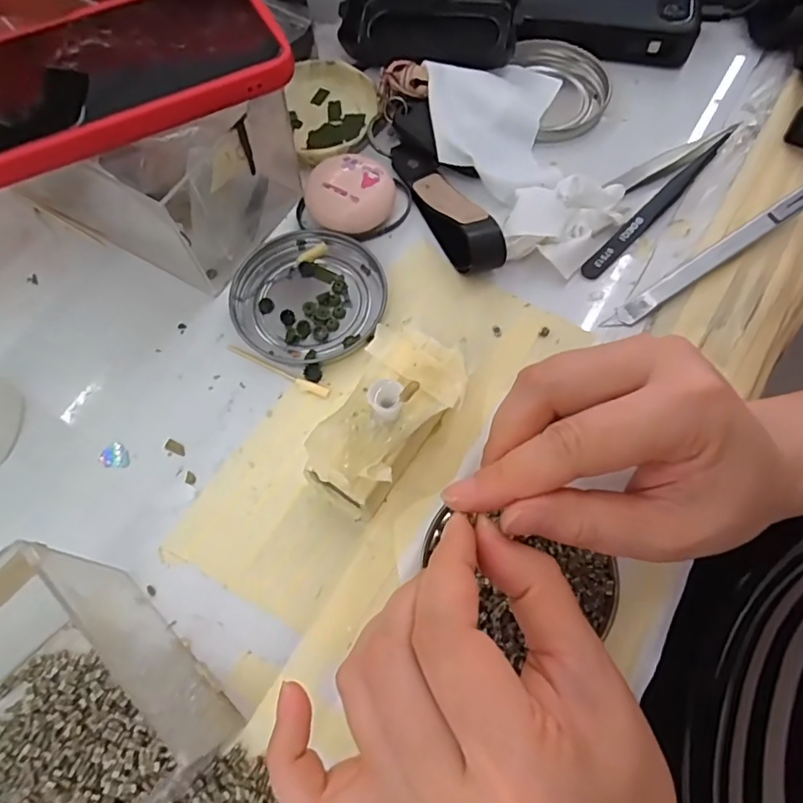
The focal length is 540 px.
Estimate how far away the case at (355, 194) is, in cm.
30.1
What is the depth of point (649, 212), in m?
0.297
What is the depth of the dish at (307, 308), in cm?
28.7
